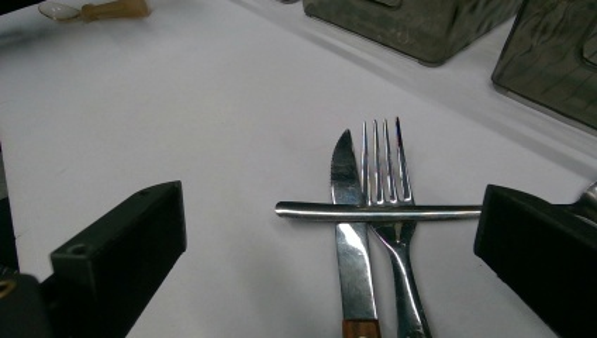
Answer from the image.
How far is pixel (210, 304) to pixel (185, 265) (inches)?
Around 0.9 inches, point to point.

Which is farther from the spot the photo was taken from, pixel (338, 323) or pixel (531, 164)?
Pixel (531, 164) is further away.

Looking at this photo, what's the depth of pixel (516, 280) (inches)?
It's 3.0 inches away.

